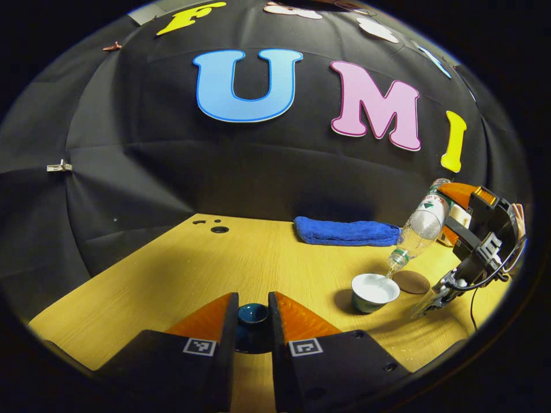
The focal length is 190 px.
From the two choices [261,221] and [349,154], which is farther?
[261,221]

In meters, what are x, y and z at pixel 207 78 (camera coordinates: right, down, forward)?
(-0.176, -0.422, 0.373)

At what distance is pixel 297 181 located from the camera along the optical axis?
1.803ft

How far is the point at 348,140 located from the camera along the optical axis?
47.9 centimetres

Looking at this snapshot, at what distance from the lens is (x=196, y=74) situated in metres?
0.365

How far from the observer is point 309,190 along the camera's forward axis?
1.846 ft

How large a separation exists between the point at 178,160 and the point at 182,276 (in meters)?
0.420

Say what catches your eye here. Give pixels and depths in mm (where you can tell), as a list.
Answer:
- wooden table (203,269): 303 mm
- folded blue towel (347,232): 524 mm
- round brown coaster (411,281)
- bottle (418,229)
- white-lined teacup (374,291): 217 mm
- dark teal teacup lid (252,315): 111 mm

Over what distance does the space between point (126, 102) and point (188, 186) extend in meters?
0.431

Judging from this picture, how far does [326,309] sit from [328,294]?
0.041 m

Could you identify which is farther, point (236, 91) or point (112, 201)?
point (112, 201)

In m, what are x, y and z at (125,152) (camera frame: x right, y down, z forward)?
(-0.503, -0.219, 0.442)

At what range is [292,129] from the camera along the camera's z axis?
1.546 feet

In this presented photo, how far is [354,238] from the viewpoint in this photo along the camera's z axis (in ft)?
1.602

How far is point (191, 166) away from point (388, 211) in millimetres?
707

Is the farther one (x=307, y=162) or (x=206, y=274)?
(x=307, y=162)

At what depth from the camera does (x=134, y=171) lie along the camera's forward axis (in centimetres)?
48.2

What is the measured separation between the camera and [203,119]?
44.1 cm
